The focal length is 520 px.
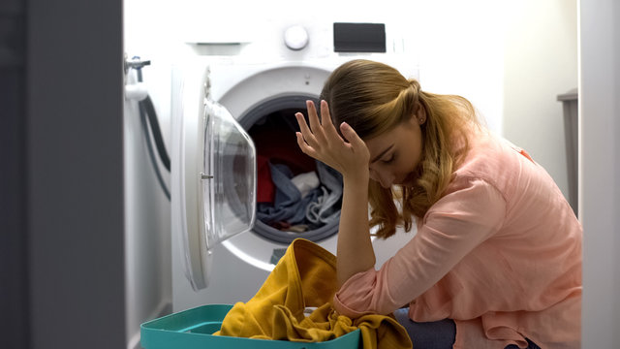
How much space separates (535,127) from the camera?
1.75 meters

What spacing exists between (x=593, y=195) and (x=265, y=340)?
43 centimetres

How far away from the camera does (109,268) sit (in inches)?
14.4

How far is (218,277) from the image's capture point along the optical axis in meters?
1.33

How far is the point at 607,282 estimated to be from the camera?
1.49ft

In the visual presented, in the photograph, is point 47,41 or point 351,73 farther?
point 351,73

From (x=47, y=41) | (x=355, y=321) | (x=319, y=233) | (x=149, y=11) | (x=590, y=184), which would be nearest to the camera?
(x=47, y=41)

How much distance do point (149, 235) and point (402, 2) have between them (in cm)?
130

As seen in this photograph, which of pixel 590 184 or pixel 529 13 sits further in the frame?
pixel 529 13

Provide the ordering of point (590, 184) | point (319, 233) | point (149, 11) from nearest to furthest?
point (590, 184) → point (319, 233) → point (149, 11)

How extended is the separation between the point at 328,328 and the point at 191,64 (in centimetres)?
53

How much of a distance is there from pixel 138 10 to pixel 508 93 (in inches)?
48.2

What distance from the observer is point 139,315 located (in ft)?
4.43

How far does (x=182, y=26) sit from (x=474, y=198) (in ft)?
4.44

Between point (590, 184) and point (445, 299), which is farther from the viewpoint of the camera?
point (445, 299)

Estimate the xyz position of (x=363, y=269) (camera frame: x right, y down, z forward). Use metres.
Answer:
(0.09, 0.15, 0.83)

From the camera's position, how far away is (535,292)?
2.67 feet

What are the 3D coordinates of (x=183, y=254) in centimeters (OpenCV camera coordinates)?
(-21, 13, 84)

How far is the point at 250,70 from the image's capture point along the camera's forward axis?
4.42ft

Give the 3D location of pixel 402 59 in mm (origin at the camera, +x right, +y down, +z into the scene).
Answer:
(246, -305, 1372)

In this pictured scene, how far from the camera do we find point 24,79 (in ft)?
1.17

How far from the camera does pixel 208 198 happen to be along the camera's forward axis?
3.18ft

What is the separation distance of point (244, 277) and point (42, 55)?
3.38ft
